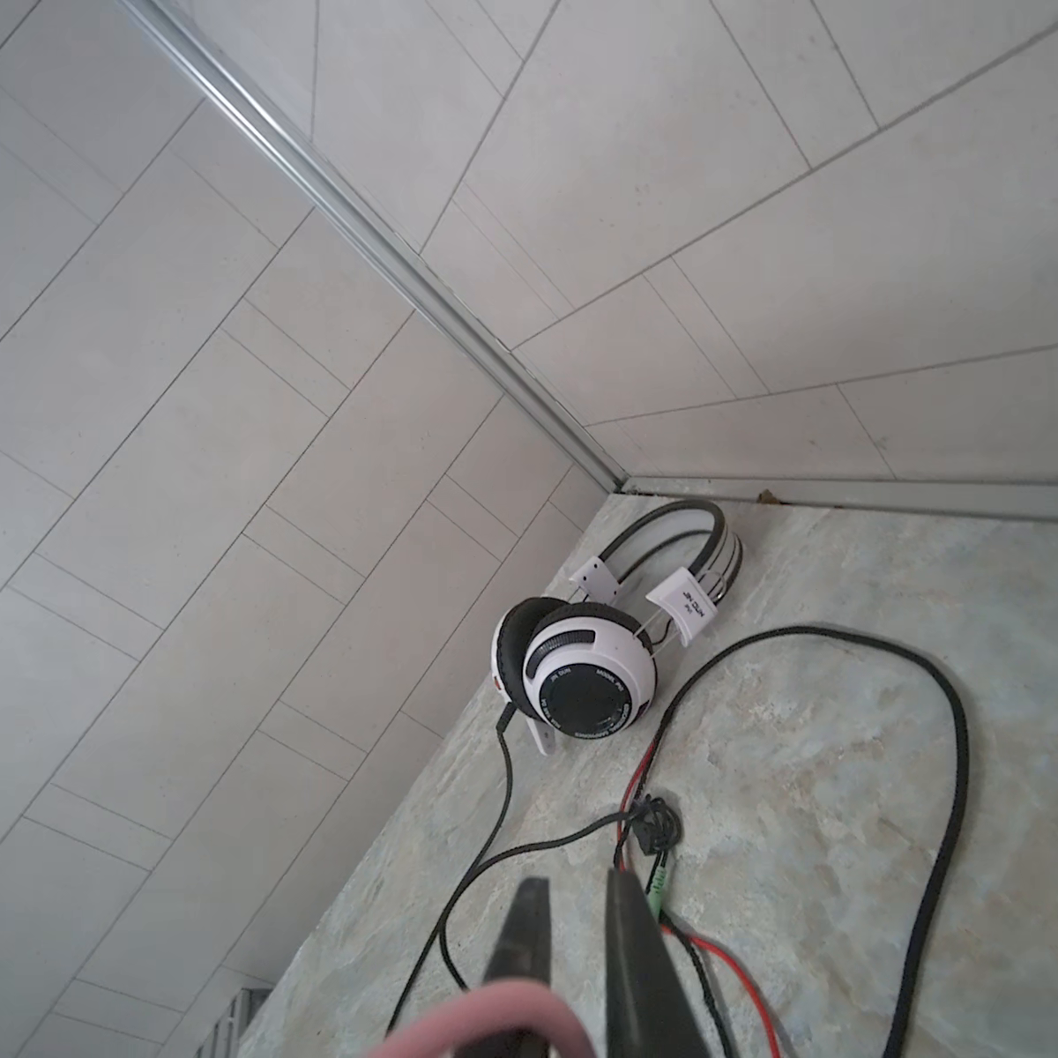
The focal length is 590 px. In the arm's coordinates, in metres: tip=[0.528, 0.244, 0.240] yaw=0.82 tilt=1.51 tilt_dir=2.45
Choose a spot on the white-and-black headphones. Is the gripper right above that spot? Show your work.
White-and-black headphones: at (569, 651)
Where the gripper would land: below the picture
Gap right in the picture ≈ -0.119 m
Gap up in the picture ≈ 0.270 m
Picture right, in the arm's axes = (cos(yaw), sin(yaw)) = (cos(0.82), sin(0.82)) = (0.682, 0.731)
Picture up, in the arm's axes = (-sin(yaw), cos(yaw)) = (-0.731, 0.682)
Move = gap right * picture right + gap up * picture up = -0.119 * (0.682, 0.731) + 0.270 * (-0.731, 0.682) = (-0.279, 0.097) m
New position = tip + move = (0.528, 0.244) + (-0.279, 0.097) = (0.249, 0.341) m
Distance to move = sqrt((-0.279)^2 + 0.097^2) = 0.295 m
Lined up (within 0.02 m)? 0.295 >= 0.02, so no
